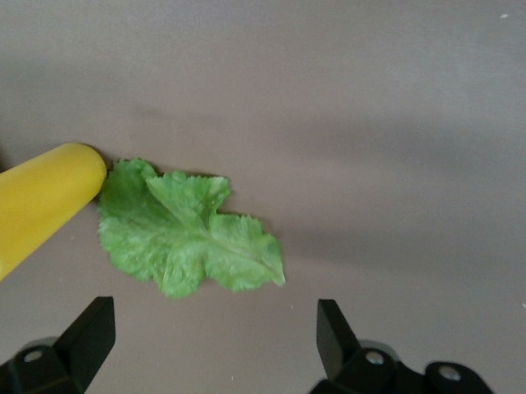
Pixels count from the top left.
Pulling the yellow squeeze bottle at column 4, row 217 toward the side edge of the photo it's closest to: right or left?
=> Left
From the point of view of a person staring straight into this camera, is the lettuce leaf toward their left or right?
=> Right
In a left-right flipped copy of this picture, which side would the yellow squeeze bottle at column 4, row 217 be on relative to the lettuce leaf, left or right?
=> Right
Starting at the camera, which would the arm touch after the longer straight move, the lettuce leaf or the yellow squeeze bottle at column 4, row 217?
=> The lettuce leaf
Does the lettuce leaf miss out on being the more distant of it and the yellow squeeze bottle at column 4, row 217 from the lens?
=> No
